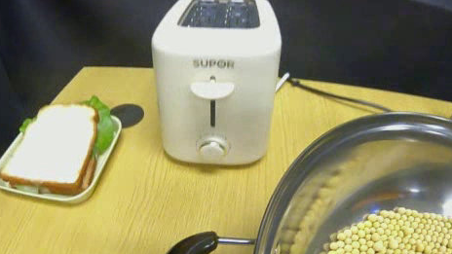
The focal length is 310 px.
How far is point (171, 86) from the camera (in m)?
0.26
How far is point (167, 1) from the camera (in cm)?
48.0
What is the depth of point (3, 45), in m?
0.47
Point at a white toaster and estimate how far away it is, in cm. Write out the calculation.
Position in the image: (215, 36)
Opposite edges: (156, 78), (277, 78)
Span in pixels = 277 - 156 = 121 px
Physical span ≈ 10.6 cm
Distance from the camera = focal length * physical span / span in pixels = 310 * 10.6 / 121 = 27.2 cm
